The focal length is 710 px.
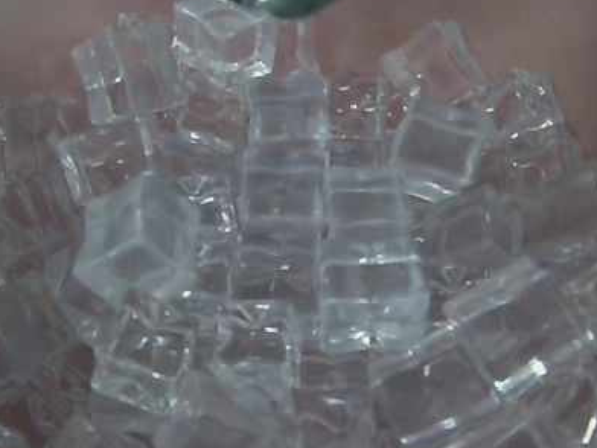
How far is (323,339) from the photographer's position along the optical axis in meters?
0.167

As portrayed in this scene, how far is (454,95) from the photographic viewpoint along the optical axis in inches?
8.71

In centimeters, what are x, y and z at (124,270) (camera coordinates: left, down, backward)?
(4.0, 1.1, -16.2)

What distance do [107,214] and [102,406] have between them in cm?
4.4

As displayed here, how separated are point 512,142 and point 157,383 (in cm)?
12.1

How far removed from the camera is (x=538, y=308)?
0.168m

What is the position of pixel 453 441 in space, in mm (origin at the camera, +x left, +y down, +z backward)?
(-34, 48, -158)

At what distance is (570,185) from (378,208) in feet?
0.172

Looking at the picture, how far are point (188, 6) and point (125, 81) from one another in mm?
31

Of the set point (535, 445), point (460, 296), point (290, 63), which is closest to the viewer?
point (535, 445)

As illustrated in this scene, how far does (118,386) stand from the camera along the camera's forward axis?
0.518 feet

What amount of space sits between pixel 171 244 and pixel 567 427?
0.098 m

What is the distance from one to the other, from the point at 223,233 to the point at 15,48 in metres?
0.083

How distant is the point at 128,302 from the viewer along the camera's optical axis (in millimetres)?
165

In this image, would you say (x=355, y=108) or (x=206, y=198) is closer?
(x=206, y=198)

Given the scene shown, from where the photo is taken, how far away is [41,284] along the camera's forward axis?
170mm

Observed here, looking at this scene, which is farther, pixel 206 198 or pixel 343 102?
pixel 343 102

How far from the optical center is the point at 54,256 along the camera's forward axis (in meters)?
0.179

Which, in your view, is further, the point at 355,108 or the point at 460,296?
the point at 355,108

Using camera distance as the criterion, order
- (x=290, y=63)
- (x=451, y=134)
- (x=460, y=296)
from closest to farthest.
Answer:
(x=460, y=296), (x=451, y=134), (x=290, y=63)

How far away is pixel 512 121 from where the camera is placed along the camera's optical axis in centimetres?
20.9

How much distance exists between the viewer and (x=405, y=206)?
187 millimetres

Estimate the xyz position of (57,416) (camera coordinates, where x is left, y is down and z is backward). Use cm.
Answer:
(5.6, 4.5, -16.2)
